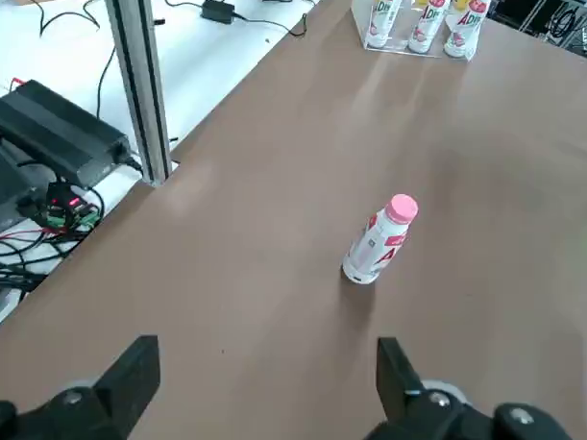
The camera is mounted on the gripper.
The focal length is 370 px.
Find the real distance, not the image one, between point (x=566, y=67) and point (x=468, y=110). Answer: About 52.5 centimeters.
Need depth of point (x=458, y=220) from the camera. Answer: About 78.2 centimeters.
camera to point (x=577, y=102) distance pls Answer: About 112.2 centimeters.
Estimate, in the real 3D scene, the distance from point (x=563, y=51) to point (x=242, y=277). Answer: About 138.6 centimeters.
